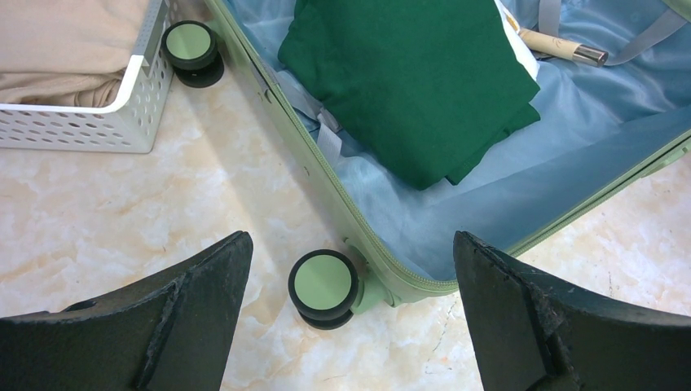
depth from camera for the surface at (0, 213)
33cm
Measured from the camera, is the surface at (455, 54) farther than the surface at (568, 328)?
yes
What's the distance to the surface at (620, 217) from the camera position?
37cm
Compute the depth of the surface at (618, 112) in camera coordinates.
41cm
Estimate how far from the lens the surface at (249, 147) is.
38cm
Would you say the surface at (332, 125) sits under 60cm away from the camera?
yes
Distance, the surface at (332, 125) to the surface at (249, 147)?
9cm
